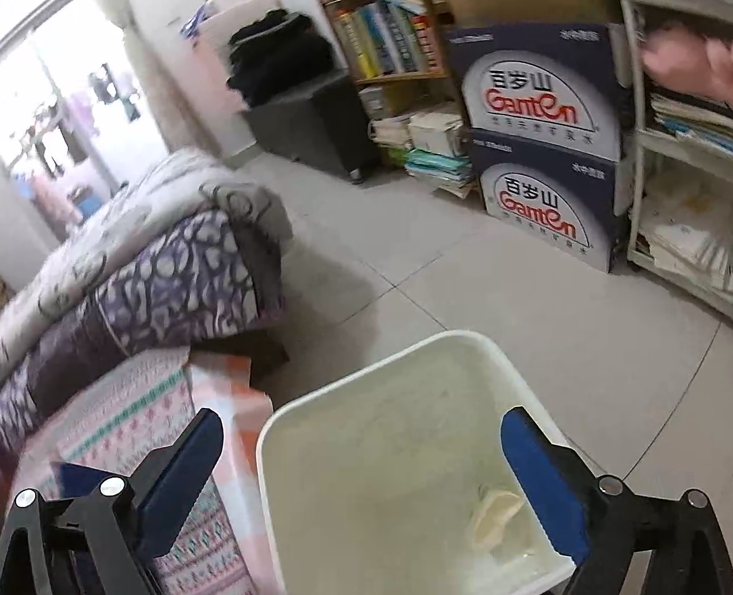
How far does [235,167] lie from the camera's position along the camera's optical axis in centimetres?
229.8

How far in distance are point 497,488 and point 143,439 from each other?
42.3 cm

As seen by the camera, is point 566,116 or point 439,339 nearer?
point 439,339

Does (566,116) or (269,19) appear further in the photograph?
(269,19)

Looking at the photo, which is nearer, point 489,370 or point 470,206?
point 489,370

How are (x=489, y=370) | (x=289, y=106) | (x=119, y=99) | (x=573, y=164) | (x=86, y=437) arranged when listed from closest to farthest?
(x=489, y=370) → (x=86, y=437) → (x=573, y=164) → (x=289, y=106) → (x=119, y=99)

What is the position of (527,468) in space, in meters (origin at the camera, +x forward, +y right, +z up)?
(0.084, 0.045, -0.047)

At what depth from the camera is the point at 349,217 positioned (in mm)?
1101

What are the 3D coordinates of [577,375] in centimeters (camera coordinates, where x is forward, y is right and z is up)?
(48.9, 34.0, -12.1)

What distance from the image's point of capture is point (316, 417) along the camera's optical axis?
30.9 centimetres

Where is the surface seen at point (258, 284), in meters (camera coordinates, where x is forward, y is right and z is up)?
(0.573, -0.179, 0.023)

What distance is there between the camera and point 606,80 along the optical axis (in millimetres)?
370

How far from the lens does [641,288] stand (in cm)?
53.9

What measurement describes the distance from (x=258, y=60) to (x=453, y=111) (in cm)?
113.2

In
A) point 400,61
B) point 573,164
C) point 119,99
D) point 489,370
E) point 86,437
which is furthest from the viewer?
point 119,99

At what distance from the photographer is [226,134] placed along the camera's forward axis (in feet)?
7.123

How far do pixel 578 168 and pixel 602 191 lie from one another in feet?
0.194

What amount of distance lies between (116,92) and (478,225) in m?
3.018

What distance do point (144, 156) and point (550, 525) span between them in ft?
9.358

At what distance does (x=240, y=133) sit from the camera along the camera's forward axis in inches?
87.22

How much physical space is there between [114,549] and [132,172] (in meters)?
2.834

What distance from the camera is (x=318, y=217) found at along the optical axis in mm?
1190

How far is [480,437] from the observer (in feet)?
1.153
